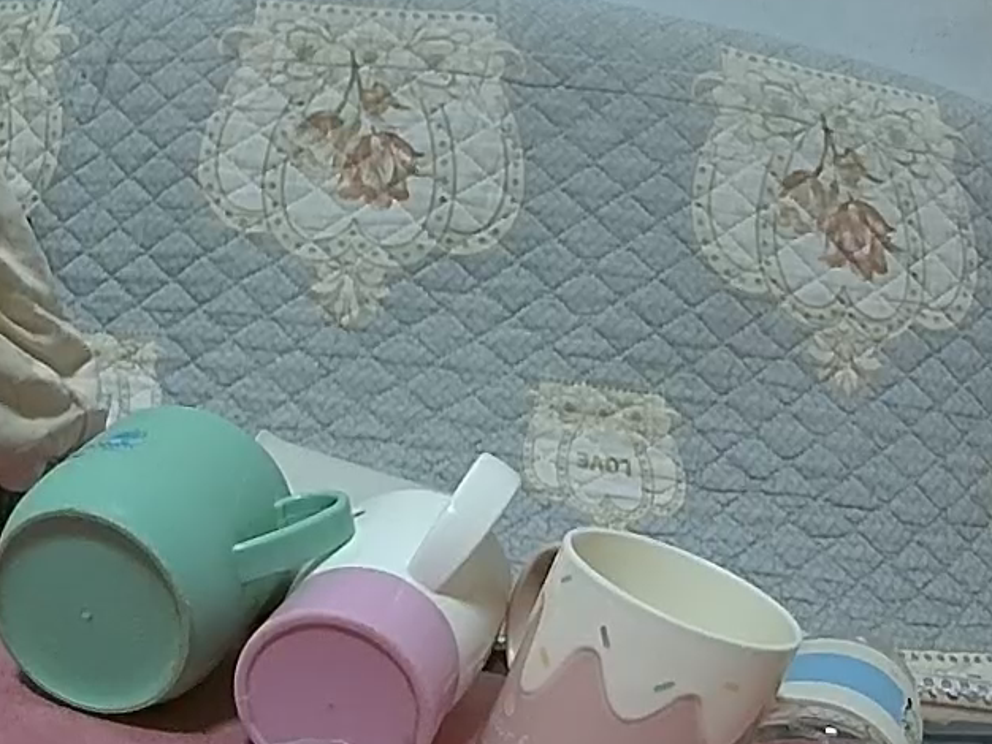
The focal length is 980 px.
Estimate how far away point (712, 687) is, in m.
0.259
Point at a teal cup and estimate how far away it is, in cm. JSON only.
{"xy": [144, 558], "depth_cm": 28.8}
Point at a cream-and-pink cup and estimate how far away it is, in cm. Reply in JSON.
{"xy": [647, 659], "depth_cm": 26.2}
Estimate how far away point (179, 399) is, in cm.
55.2
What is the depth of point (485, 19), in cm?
54.7
